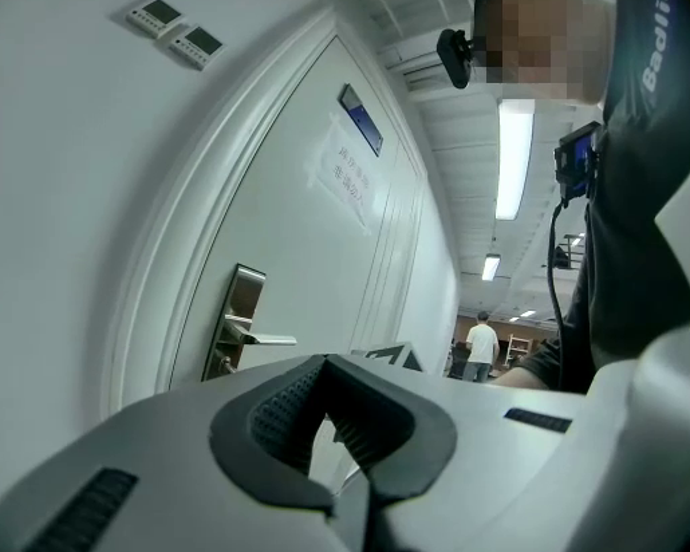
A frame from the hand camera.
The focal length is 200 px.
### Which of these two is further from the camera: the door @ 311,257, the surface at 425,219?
Probably the surface at 425,219.

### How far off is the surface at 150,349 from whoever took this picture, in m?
0.234 m, roughly.

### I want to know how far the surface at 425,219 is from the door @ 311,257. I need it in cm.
116.7 cm

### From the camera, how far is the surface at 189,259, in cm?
27.9 cm or so.

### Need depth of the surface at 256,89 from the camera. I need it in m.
0.285 m or so.

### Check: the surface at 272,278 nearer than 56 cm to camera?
Yep.

